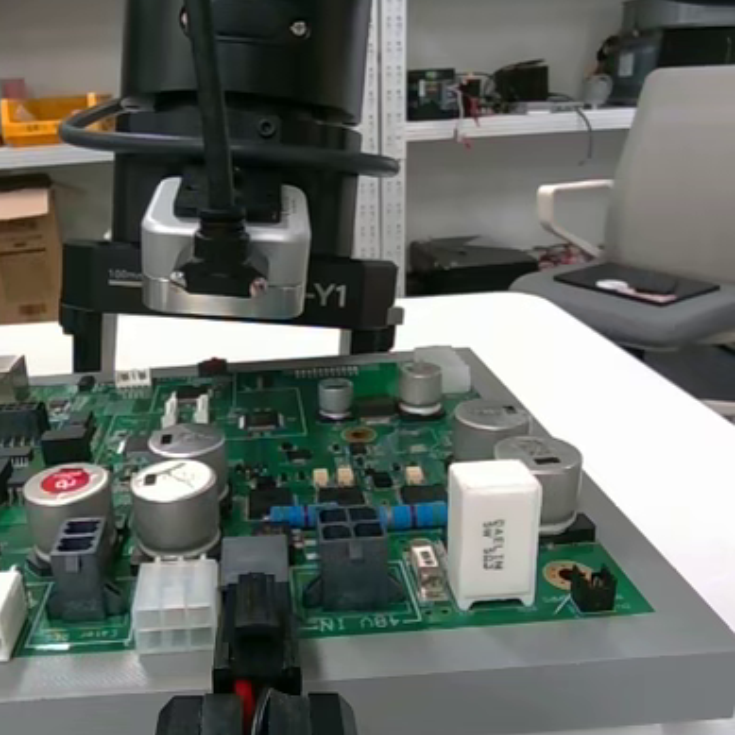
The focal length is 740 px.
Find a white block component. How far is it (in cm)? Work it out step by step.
Location: (494, 522)
Opposite edges: (495, 461), (495, 599)
Apparent span = 599 − 461 = 138 px
Actual span ≈ 2.5 cm
Depth = focal length × actual span / apparent span = 740 × 2.5 / 138 = 13.4 cm
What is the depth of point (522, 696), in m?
0.122
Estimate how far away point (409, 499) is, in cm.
17.7
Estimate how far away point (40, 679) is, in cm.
12.4
